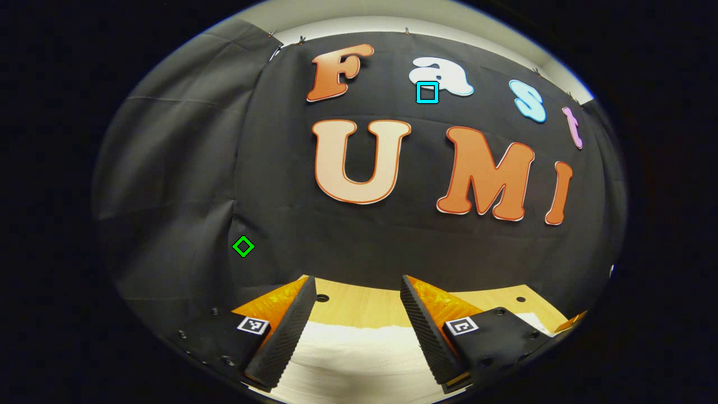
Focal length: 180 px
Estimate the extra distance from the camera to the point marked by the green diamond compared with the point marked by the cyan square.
0.160 metres
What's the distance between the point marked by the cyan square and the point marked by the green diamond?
0.981 metres
